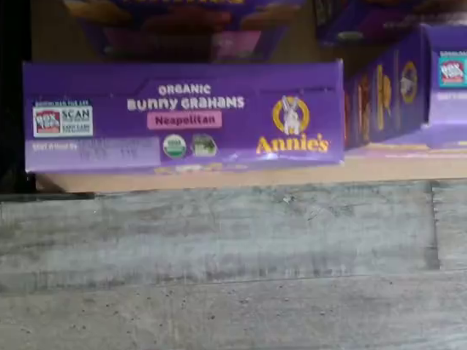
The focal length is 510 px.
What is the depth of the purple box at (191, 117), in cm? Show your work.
True size: about 13.4 cm
Endpoints: (25, 119), (343, 116)
Size in pixels = sqrt((343 - 25)^2 + (119 - 116)^2) = 318 px
Depth = focal length * true size / size in pixels = 510 * 13.4 / 318 = 21.5 cm
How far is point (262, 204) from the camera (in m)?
0.487
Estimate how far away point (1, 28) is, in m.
0.363
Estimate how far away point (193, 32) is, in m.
0.338
